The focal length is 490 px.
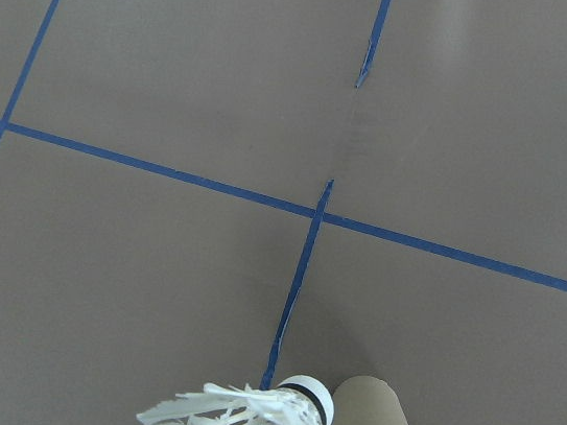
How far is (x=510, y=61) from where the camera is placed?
1.641ft

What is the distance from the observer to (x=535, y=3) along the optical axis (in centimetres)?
50.8

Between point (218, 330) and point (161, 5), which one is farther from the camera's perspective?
point (161, 5)

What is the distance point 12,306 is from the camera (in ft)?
1.753

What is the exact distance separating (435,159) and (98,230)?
363mm

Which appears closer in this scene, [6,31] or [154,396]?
[154,396]

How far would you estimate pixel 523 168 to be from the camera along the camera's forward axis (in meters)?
0.476

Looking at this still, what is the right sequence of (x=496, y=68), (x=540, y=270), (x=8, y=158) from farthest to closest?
(x=8, y=158) > (x=496, y=68) > (x=540, y=270)

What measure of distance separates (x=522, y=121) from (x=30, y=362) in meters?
0.562

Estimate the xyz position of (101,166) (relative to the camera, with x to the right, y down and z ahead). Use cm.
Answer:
(-20.3, -5.1, 55.1)

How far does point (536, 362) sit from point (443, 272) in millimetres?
112

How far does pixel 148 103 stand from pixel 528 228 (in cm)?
41.9

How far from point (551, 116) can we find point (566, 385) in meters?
0.252

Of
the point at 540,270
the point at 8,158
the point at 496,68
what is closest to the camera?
the point at 540,270

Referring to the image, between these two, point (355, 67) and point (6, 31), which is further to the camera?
point (6, 31)

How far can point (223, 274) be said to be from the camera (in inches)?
19.76

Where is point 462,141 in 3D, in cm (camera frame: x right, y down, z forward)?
(17.8, -7.1, 49.1)

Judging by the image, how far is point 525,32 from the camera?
0.503 meters

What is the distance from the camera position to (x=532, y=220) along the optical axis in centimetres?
46.4

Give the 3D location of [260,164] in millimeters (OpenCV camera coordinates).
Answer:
(-24, -51, 521)

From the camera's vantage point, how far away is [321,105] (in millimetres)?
523

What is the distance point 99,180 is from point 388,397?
37.6 centimetres

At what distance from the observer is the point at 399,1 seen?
53.3cm
